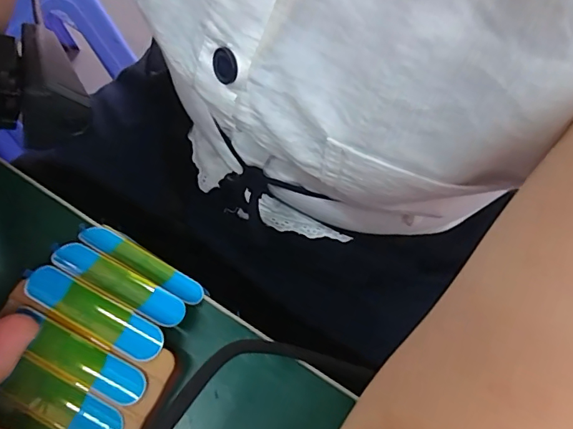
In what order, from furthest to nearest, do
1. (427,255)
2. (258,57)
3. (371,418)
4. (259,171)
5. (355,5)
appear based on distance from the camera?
1. (427,255)
2. (259,171)
3. (258,57)
4. (355,5)
5. (371,418)

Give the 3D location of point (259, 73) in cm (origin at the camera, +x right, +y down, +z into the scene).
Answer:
(-1.1, -5.9, 19.8)

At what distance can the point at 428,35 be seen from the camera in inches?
5.93

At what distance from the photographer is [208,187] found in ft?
1.32

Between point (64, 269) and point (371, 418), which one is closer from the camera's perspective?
point (371, 418)

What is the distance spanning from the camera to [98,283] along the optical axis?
0.650 feet

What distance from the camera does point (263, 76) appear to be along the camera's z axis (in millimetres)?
199

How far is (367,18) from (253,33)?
45 mm

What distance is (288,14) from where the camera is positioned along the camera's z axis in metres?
0.19

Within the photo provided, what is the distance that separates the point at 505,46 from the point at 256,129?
116mm

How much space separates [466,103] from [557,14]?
0.04 meters

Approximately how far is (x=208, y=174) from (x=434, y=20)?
279mm

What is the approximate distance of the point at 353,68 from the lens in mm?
180

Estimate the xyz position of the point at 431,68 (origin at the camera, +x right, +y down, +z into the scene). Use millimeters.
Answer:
(48, -48, 156)

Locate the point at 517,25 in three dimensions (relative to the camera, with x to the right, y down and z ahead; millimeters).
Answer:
(63, -52, 130)

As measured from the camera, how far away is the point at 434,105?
0.17 meters

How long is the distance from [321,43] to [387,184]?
0.212 feet

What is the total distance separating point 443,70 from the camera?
0.15 metres

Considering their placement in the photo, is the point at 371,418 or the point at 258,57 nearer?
the point at 371,418

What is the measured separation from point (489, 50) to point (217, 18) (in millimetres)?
104

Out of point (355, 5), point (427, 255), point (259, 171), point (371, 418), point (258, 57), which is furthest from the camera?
point (427, 255)

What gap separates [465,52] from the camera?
0.477 ft

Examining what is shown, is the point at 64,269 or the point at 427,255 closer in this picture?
the point at 64,269
